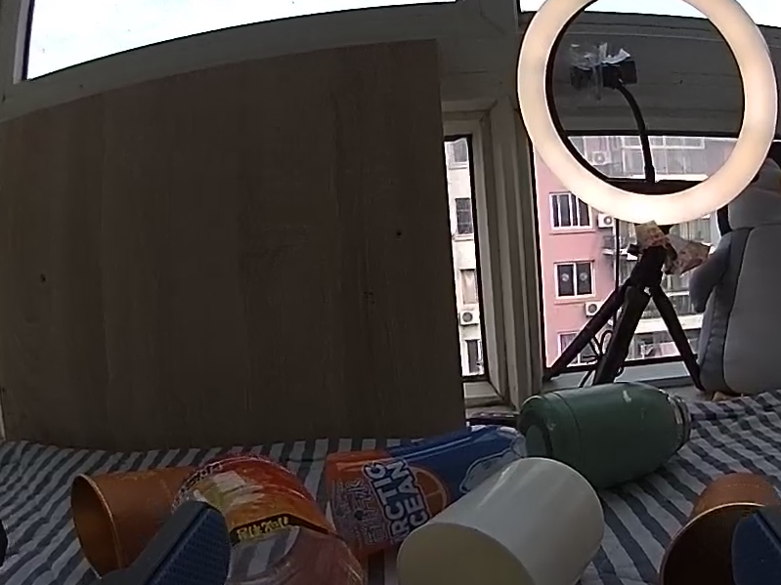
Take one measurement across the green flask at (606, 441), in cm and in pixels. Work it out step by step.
Physical size ≈ 7.1 cm
Edge pixels: (599, 385), (612, 485)
Size in pixels = √((612 − 599)² + (485 − 385)²) = 101 px
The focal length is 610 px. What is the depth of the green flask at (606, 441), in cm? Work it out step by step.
Distance = focal length × physical size / size in pixels = 610 × 7.1 / 101 = 42.9 cm
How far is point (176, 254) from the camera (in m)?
0.553
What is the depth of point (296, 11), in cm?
59.9
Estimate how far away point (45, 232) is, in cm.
54.1
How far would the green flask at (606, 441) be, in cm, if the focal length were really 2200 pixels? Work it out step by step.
Distance = focal length × physical size / size in pixels = 2200 × 7.1 / 101 = 154.7 cm
